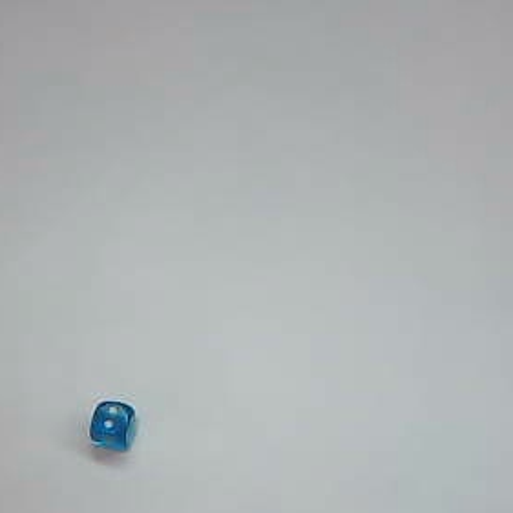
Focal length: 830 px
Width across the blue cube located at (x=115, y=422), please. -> around 0.5 inches
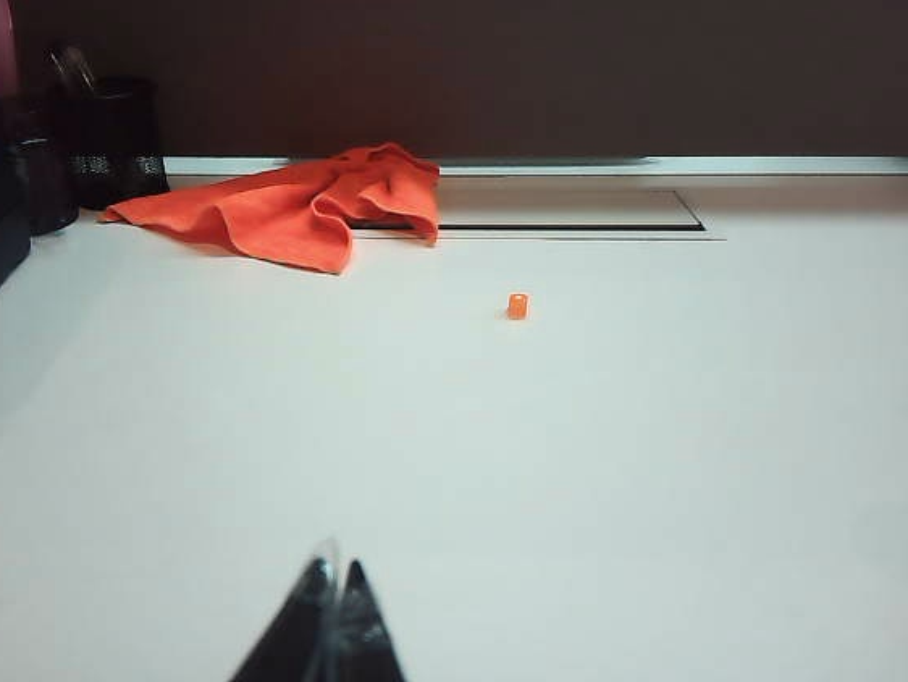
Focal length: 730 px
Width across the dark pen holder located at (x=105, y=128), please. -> around 3.2 inches
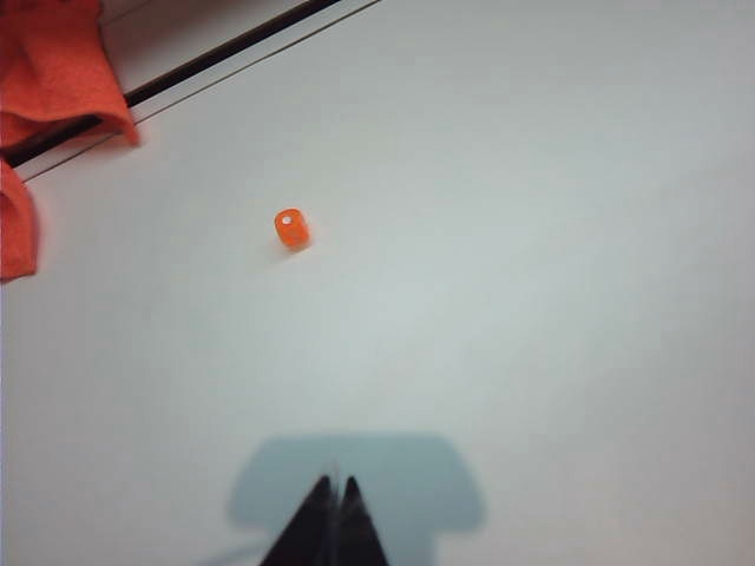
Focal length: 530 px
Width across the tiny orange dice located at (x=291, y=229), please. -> around 0.5 inches
